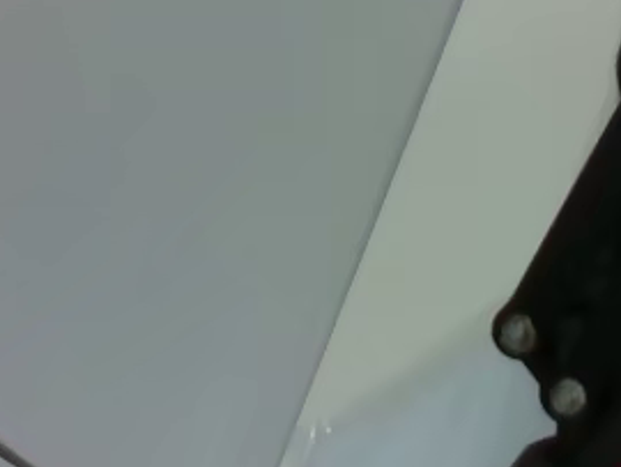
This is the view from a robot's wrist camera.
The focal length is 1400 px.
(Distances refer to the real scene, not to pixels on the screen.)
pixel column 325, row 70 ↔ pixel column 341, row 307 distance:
8.8 cm
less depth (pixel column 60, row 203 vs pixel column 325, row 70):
Pixel column 60, row 203
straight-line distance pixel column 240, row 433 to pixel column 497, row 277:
10.3 cm
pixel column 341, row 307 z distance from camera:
52.2 cm
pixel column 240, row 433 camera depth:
48.0 cm
